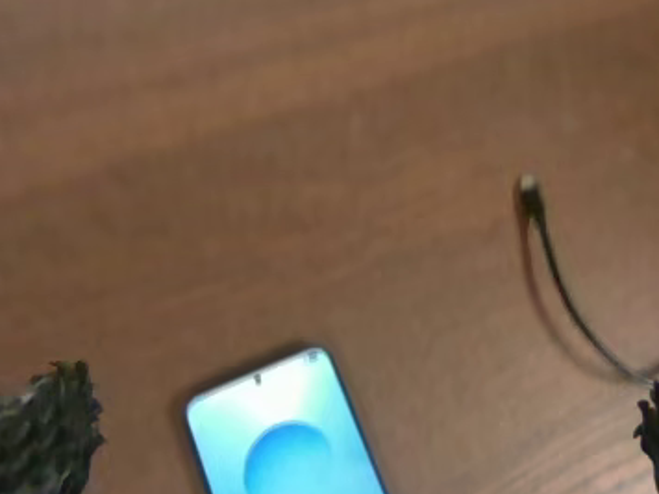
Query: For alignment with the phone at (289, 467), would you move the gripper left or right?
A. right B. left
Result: B. left
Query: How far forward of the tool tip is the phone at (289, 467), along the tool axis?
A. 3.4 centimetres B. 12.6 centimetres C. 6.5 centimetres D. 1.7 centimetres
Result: B. 12.6 centimetres
